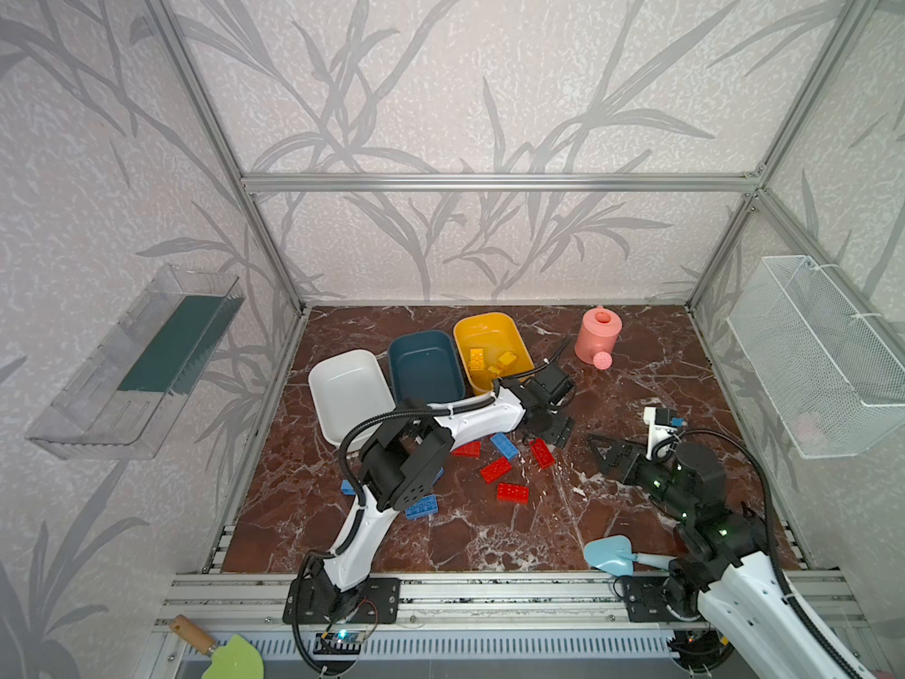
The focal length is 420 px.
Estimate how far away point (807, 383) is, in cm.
81.3
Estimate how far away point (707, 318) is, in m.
1.220
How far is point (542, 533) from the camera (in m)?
0.830
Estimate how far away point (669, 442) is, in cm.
70.0
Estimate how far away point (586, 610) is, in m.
0.742
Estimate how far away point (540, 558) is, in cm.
80.1
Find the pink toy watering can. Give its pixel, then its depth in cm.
(600, 325), 102.2 cm
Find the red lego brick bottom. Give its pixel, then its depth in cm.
(515, 493), 85.9 cm
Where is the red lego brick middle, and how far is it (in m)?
(501, 467), 0.896 m
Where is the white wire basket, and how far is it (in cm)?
(830, 396), 77.8 cm
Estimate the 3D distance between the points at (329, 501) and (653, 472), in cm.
63.6
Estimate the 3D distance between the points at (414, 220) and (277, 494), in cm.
70.9
